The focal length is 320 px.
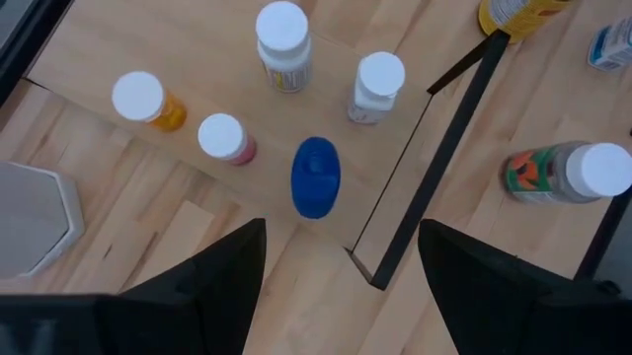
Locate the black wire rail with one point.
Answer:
(415, 168)

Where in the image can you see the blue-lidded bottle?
[316,177]

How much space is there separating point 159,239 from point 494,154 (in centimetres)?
42.9

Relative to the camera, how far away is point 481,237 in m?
0.40

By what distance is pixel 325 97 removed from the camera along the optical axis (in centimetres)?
35.4

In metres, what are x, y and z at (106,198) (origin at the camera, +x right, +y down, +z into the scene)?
(-0.258, 0.022, 0.386)

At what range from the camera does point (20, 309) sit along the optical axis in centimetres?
3.4

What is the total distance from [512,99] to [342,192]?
25.9 cm

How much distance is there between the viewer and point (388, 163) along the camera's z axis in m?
0.35

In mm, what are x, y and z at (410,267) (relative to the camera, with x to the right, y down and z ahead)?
(113, 108, 392)

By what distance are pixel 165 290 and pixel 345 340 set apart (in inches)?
14.76

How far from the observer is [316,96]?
35.4 centimetres

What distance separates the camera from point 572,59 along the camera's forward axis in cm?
41.3

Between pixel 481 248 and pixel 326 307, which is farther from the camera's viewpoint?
pixel 326 307

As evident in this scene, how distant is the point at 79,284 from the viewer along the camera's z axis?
380 millimetres

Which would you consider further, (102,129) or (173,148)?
(102,129)

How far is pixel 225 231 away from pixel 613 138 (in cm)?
50.8

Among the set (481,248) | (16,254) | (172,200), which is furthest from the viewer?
(172,200)

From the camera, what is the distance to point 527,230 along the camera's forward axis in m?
0.40
